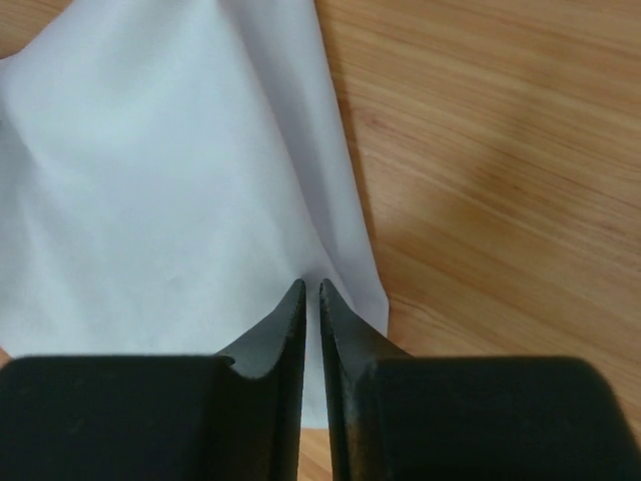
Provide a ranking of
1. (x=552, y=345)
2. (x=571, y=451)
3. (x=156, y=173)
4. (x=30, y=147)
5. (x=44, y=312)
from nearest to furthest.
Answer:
(x=571, y=451)
(x=552, y=345)
(x=156, y=173)
(x=30, y=147)
(x=44, y=312)

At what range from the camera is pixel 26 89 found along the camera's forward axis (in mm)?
178

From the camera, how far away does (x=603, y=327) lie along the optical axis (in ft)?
0.413

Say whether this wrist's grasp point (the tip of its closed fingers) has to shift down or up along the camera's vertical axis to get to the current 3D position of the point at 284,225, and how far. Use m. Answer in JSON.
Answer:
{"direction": "up", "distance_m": 0.025}

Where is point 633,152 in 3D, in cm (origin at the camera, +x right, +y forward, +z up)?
(9.2, 11.0, 2.5)

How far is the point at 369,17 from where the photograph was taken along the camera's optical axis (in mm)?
131

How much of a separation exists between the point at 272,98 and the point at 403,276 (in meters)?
0.083

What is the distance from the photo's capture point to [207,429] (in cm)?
3.5

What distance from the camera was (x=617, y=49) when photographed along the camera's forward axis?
106mm

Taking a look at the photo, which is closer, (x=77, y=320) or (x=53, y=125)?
(x=53, y=125)

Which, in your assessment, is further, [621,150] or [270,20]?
[270,20]

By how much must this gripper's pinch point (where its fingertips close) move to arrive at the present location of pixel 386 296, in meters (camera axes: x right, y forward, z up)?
(0.029, 0.006, -0.003)

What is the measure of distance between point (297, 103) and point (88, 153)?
0.105 metres

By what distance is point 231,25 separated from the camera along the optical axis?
135 mm

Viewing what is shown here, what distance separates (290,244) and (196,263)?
0.156 feet

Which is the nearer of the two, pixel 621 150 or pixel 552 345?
pixel 621 150

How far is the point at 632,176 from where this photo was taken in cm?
11.2

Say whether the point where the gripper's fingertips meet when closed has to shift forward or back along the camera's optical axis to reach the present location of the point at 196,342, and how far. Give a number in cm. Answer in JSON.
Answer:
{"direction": "forward", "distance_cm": 3.0}

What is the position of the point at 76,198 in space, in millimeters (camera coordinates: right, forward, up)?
(-117, 187, 19)

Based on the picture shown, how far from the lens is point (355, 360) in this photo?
7.6cm

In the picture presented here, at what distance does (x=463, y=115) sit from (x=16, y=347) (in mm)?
269

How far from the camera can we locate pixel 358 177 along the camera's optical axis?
14.9 centimetres

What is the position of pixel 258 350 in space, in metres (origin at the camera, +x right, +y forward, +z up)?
(-0.012, 0.083, -0.024)

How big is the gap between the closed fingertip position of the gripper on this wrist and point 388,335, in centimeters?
3.9

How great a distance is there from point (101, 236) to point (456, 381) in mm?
194

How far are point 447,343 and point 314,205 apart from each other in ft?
0.244

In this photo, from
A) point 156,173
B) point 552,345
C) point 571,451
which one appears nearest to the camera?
point 571,451
